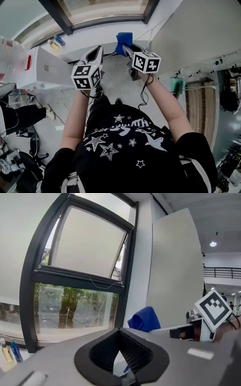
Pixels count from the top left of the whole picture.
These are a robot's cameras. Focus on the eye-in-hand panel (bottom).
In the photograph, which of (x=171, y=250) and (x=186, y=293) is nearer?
(x=186, y=293)

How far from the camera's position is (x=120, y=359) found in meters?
0.519

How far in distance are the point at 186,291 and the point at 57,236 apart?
123.3cm

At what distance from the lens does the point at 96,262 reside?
903 mm

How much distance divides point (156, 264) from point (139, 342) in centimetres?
70.1

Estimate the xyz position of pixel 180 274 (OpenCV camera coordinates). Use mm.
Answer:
(422, -108, 469)

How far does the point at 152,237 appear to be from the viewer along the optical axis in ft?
2.277

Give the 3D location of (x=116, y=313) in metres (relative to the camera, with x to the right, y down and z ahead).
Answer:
(-0.051, 0.300, 0.936)

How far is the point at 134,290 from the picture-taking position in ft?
2.638

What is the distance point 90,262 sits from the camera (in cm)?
86.2

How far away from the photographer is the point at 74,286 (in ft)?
1.896

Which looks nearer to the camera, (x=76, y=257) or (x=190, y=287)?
(x=190, y=287)

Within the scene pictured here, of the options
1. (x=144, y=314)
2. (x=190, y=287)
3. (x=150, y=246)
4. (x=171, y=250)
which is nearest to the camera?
(x=144, y=314)

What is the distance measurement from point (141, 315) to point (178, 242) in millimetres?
683

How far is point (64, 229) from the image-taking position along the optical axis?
1.941 feet

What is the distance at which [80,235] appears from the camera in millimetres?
702

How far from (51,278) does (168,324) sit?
92.6 cm

